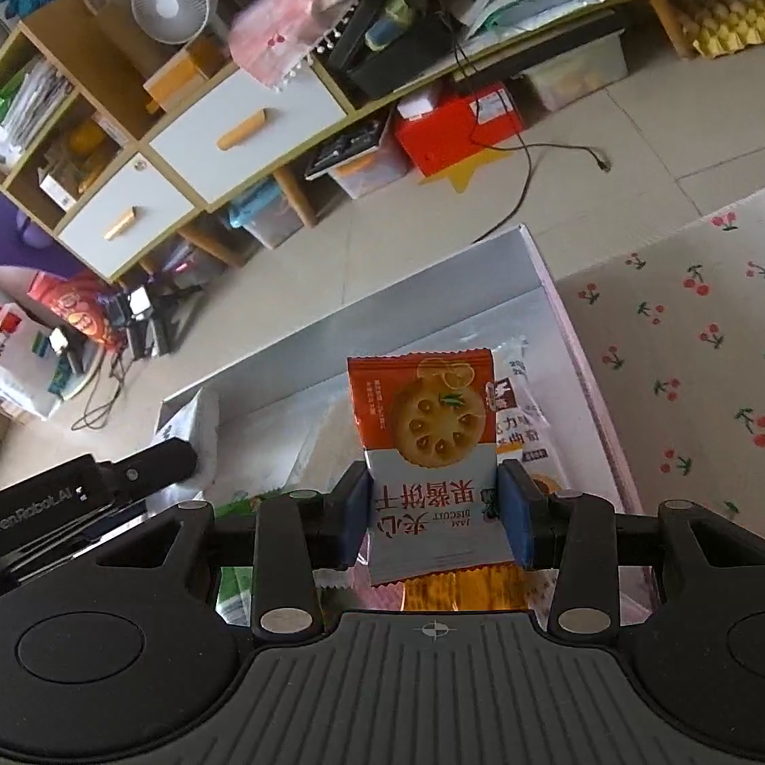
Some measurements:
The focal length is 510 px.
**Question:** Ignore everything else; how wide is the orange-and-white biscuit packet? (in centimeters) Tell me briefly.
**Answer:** roughly 3.2 centimeters

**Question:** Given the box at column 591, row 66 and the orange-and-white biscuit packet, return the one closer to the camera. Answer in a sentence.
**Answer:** That's the orange-and-white biscuit packet.

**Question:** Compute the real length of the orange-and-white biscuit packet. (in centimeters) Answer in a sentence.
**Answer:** I'd put the orange-and-white biscuit packet at 5.7 centimeters.

